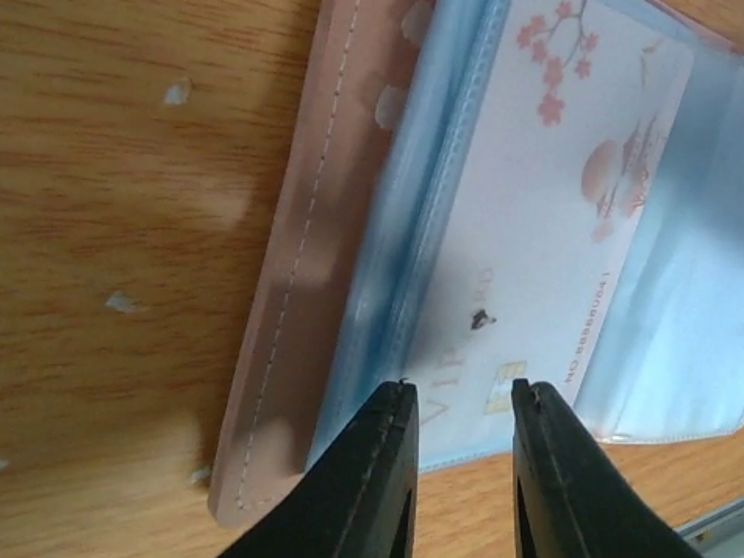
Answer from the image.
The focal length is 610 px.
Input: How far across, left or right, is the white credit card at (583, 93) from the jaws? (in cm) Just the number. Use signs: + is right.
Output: 2.0
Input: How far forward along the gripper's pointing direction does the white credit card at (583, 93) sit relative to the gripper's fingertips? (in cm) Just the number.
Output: 3.3
